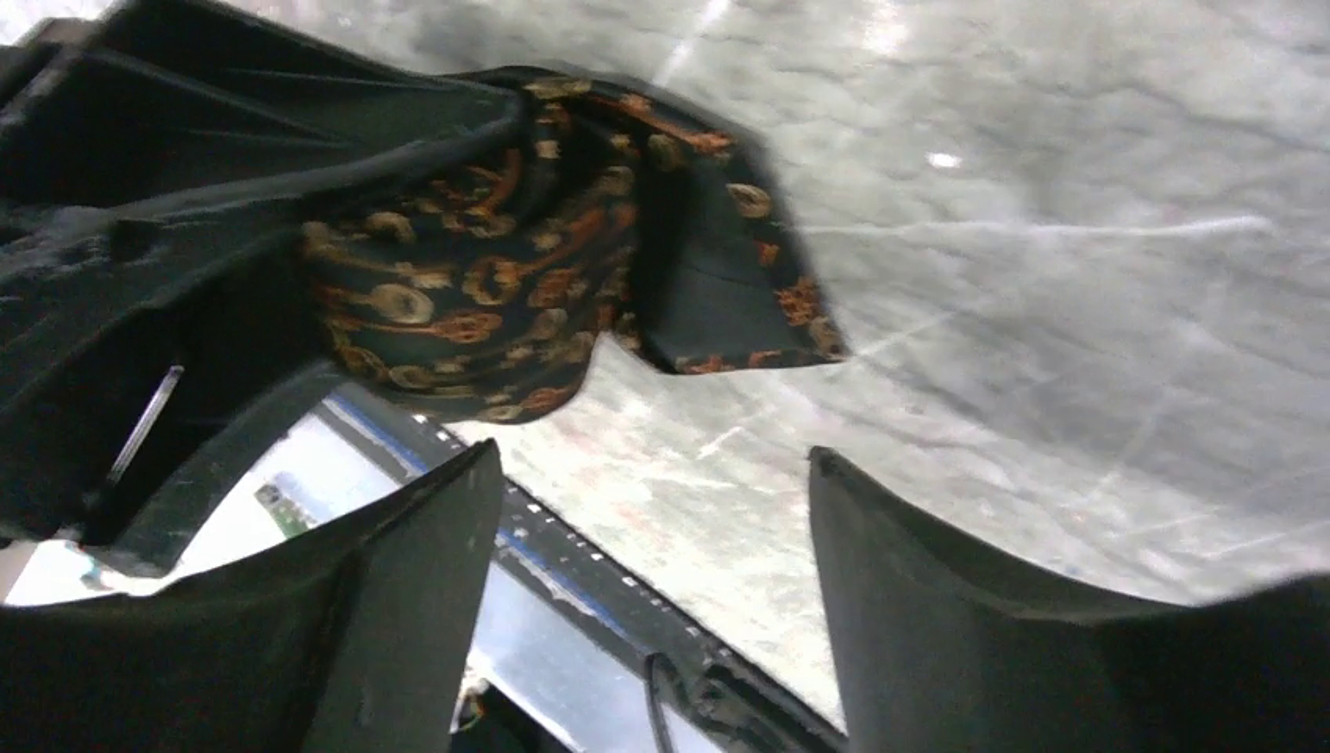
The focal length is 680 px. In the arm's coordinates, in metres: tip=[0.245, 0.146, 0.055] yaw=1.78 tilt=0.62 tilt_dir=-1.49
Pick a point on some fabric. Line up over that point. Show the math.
Fabric: at (612, 231)
Where the gripper would land: (746, 355)
Offset right in the picture ≈ -0.027 m
Offset up in the picture ≈ 0.034 m
Picture right, in the arm's axes = (cos(yaw), sin(yaw)) = (cos(1.78), sin(1.78)) = (-0.208, 0.978)
Picture up, in the arm's axes = (-sin(yaw), cos(yaw)) = (-0.978, -0.208)
Move = offset right × picture right + offset up × picture up = -0.027 × (-0.208, 0.978) + 0.034 × (-0.978, -0.208) = (-0.028, -0.033) m
Target = tip + move = (0.245, 0.146) + (-0.028, -0.033) = (0.217, 0.113) m
Distance to move = √((-0.028)² + (-0.033)²) = 0.043 m
Already lined up (within 0.02 m)? 0.043 ≥ 0.02, so no
